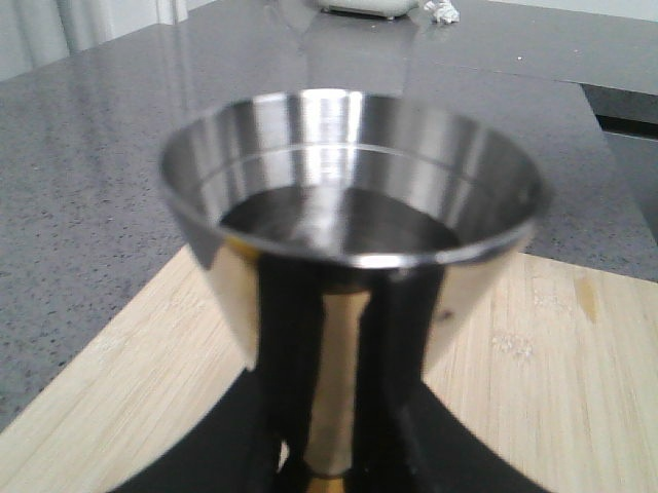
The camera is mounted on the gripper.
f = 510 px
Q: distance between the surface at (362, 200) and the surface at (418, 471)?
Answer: approximately 6.6 cm
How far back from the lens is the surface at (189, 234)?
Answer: approximately 6.6 cm
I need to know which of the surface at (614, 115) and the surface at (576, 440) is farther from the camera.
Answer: the surface at (614, 115)
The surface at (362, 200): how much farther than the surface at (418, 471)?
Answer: approximately 5.5 cm
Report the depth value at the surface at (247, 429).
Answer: approximately 7.1 cm
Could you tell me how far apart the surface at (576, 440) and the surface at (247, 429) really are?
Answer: approximately 18.7 cm
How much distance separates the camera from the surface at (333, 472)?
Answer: approximately 8.5 cm
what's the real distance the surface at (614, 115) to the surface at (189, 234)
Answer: approximately 78.2 cm
